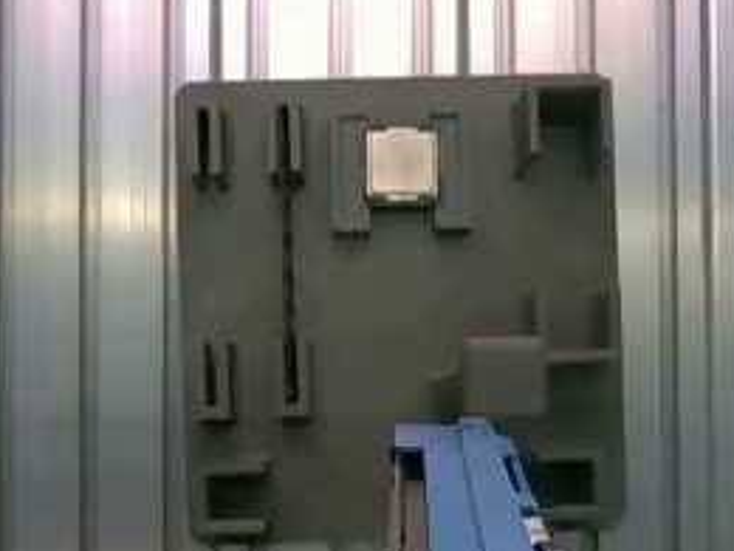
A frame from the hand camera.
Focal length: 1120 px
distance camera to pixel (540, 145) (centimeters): 54
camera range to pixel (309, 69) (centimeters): 55
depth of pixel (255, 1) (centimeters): 56
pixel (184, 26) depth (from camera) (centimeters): 56
